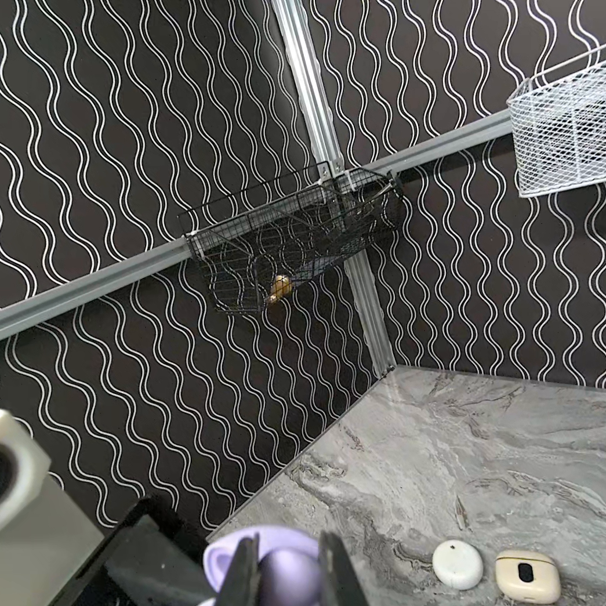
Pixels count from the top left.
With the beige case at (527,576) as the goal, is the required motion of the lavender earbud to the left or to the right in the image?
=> Right
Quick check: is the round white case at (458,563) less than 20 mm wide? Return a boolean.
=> False
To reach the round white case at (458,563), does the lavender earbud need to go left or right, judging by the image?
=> Right
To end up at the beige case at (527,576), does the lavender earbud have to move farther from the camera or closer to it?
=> Farther
